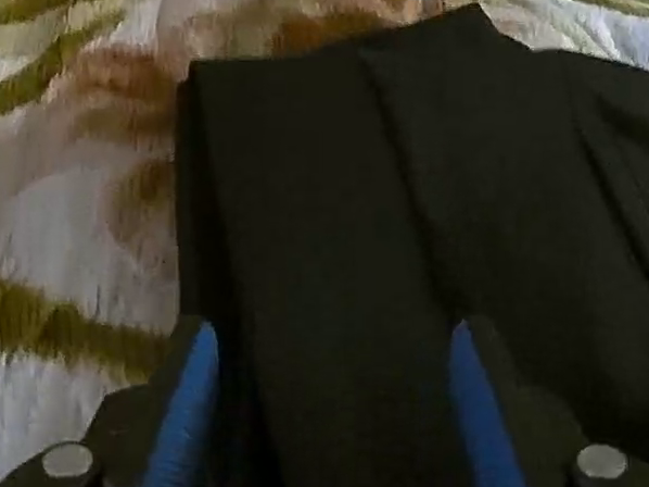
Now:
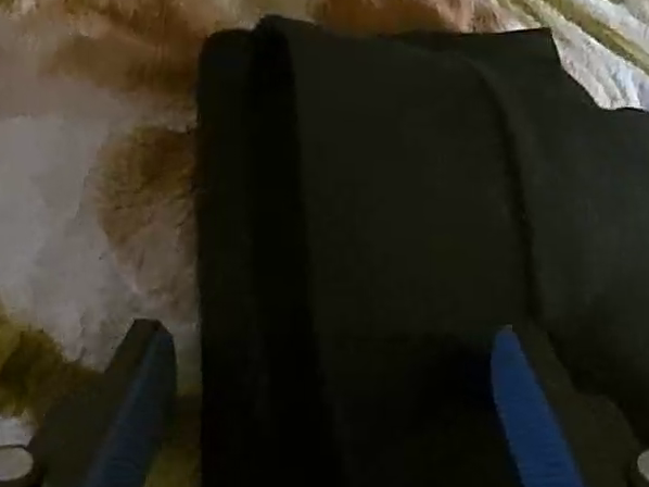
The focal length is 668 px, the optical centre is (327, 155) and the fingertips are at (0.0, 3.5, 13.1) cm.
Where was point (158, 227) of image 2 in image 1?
[152, 225]
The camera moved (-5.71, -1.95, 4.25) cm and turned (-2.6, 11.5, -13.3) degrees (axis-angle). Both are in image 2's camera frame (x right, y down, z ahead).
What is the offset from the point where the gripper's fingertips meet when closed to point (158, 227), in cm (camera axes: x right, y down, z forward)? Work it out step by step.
Same point in image 1: (152, 225)
Lens distortion: small
With the camera's turn undone = (152, 225) rotated by (2.6, -11.5, 13.3) degrees = (-9, 137)
Parallax in x = -9 - 158 = -167 px
Pixels from centre = -9 - 327 = -336 px
Depth = (focal length * move right - pixels from centre * move ahead) / parallax = (668 * (-5.71) - (-336) * 4.25) / (-167) = (-3814.28 - (-1428)) / (-167) = -2386.28 / (-167) = 14.3 cm
Right of the camera = (x - centre x) * depth / focal length = (158 - 327) * 14.3 / 668 = -3.6 cm
Down from the camera = (y - centre y) * depth / focal length = (227 - 155) * 14.3 / 668 = 1.5 cm
Offset = (right, down, depth) - fingertips = (-3.6, 1.5, 14.3) - (0.0, 3.5, 13.1) = (-3.6, -2.0, 1.2) cm
Between the fingers? no
